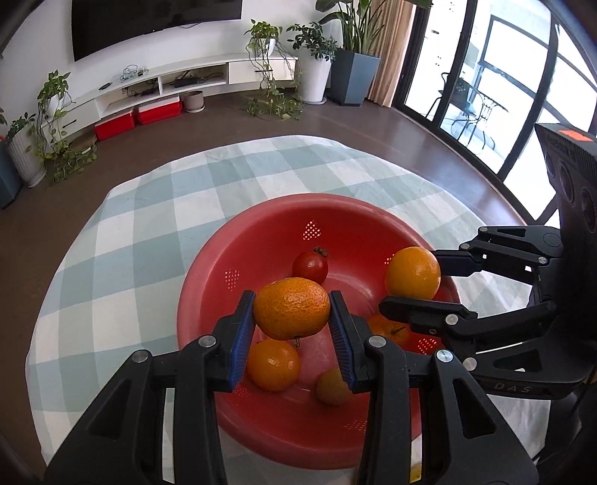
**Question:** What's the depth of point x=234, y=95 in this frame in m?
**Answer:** 1.76

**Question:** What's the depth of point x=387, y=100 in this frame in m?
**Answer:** 2.00

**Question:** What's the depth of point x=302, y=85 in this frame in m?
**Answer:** 1.63

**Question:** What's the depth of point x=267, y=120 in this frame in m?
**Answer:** 1.46

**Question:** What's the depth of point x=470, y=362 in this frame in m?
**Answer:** 0.07

